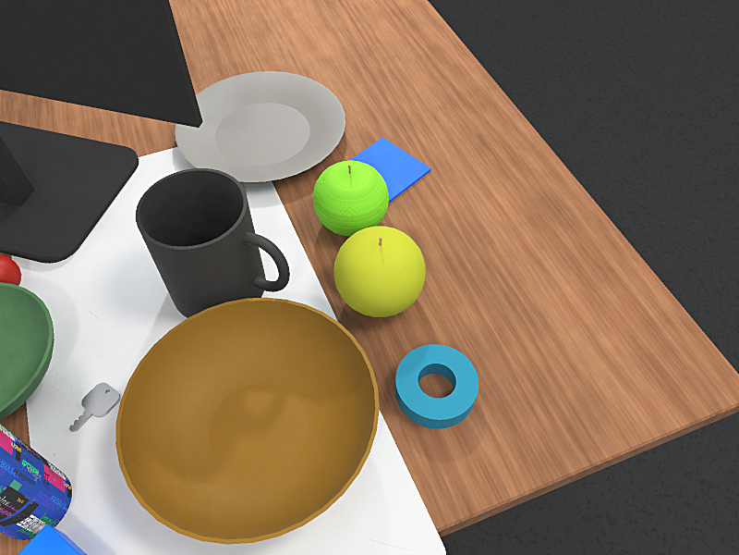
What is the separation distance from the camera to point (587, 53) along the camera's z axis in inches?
80.58

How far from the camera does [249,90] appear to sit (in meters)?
0.738

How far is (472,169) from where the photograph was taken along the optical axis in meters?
0.672

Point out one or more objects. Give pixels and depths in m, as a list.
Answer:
- plate (263, 126): 0.709 m
- key (97, 404): 0.499 m

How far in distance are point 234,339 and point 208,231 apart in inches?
4.80

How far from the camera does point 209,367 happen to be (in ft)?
1.667

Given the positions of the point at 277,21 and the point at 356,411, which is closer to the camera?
the point at 356,411

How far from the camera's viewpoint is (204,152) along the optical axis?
2.203ft

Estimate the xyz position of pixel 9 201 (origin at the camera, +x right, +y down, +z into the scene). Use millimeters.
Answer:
(-376, -80, 620)

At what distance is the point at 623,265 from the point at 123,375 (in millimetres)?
484

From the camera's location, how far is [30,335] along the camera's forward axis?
1.738 feet

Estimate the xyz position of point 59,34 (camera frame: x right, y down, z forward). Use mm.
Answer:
(-238, -186, 457)

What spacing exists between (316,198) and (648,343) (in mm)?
337

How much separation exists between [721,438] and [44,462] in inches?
50.30

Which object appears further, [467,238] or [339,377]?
[467,238]

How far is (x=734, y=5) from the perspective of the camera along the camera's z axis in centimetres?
223.0

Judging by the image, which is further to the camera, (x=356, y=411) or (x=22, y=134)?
(x=22, y=134)

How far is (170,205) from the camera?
528 mm
